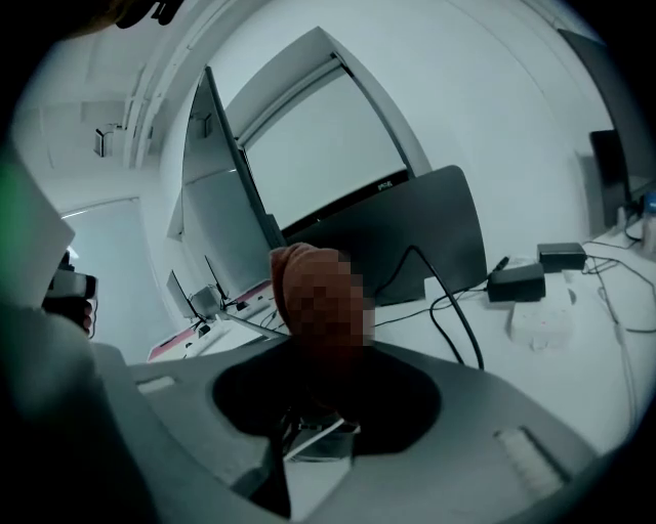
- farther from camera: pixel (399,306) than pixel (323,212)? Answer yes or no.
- No
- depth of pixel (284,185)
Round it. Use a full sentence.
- In this image, the depth of pixel (284,185) is roughly 71 cm.
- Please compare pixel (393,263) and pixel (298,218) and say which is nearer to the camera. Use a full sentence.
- From the camera's viewpoint, the closer of pixel (393,263) and pixel (298,218) is pixel (393,263).
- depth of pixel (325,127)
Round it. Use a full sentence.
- Along the camera's viewing axis, pixel (325,127) is 55 cm out.
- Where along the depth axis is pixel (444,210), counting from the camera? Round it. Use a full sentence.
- The distance from the camera to pixel (444,210) is 24 cm.
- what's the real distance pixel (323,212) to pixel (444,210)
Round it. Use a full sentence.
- The actual distance between pixel (323,212) and pixel (444,210) is close to 50 cm.
